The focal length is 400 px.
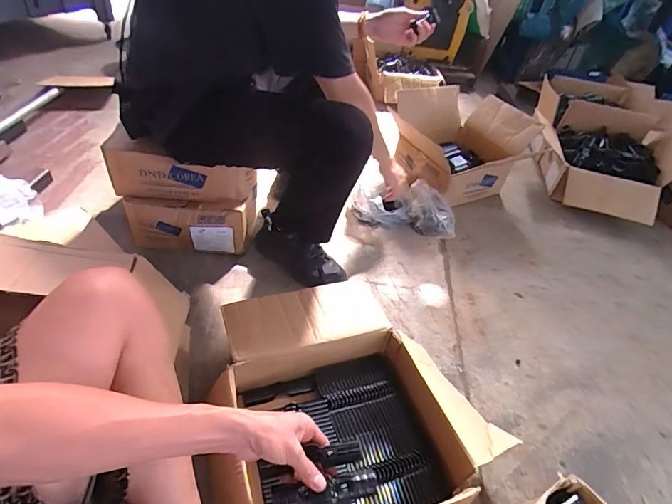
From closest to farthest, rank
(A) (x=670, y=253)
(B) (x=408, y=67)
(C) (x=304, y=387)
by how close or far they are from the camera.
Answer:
(C) (x=304, y=387) → (A) (x=670, y=253) → (B) (x=408, y=67)

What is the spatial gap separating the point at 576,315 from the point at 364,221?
24.44 inches

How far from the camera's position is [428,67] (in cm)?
200.3

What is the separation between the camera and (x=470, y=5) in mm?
2097

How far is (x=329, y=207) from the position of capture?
0.892m

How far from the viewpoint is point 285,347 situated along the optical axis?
698 millimetres

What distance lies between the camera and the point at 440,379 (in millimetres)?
759

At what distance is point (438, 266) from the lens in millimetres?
1120

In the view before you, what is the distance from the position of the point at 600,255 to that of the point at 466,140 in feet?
2.007

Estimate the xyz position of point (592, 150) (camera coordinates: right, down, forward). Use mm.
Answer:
(889, -352, 1401)

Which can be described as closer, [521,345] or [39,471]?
[39,471]

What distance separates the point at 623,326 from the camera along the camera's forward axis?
1010mm

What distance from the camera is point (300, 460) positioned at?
0.482m

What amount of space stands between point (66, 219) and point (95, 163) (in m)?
0.273

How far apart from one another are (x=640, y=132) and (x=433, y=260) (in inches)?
40.71

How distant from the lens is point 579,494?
0.605 meters

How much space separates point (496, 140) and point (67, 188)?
1.391 meters

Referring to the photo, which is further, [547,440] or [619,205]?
[619,205]

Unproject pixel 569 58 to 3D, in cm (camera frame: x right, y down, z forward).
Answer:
(131.3, -108.5, 226.9)

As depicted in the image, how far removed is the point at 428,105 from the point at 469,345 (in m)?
0.912

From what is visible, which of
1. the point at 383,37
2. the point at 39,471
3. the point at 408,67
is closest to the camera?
the point at 39,471

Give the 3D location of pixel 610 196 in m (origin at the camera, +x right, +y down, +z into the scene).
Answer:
(0.923, -0.186, 1.359)

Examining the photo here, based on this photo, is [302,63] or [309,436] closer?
[309,436]
